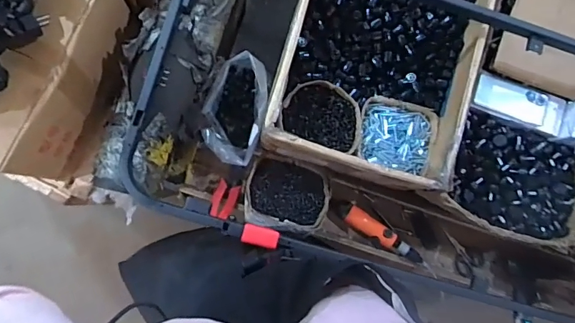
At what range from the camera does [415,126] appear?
89.9cm

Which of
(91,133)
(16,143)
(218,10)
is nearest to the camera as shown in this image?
(16,143)

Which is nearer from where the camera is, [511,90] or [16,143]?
[16,143]

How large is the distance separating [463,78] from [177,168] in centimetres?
59.6

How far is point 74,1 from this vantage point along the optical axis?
67.0 cm

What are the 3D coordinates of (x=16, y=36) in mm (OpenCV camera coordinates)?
(-378, -174, 630)

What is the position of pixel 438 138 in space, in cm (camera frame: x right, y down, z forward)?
(29.5, -4.4, 85.9)

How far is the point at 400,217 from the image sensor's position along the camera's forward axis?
3.218 ft

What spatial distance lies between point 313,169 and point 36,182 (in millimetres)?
562

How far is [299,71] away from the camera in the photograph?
86.9cm

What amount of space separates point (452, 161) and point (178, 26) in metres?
0.532

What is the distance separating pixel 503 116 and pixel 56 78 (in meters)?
0.820

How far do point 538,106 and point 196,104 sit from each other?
2.302 ft

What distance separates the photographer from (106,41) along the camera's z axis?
77.4 centimetres

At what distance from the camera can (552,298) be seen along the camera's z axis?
970mm

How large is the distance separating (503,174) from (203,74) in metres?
0.631

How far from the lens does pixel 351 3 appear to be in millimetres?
904

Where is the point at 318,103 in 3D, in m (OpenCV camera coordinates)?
(0.063, -0.115, 0.889)

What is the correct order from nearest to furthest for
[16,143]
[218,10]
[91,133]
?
[16,143] → [218,10] → [91,133]

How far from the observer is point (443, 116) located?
876 mm

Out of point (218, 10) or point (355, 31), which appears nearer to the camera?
point (218, 10)

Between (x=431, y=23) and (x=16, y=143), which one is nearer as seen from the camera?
(x=16, y=143)

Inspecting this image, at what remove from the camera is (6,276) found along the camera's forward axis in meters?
1.557
